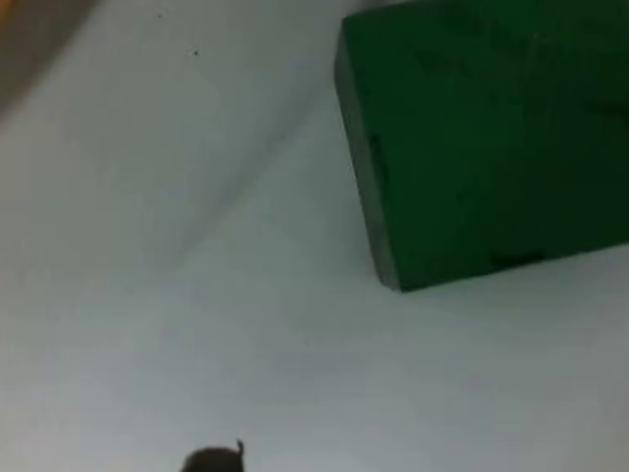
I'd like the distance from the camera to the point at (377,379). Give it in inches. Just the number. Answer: 8.5
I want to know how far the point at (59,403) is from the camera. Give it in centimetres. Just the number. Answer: 21.3
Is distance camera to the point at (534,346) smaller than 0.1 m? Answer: nope
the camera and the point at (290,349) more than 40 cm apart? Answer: nope
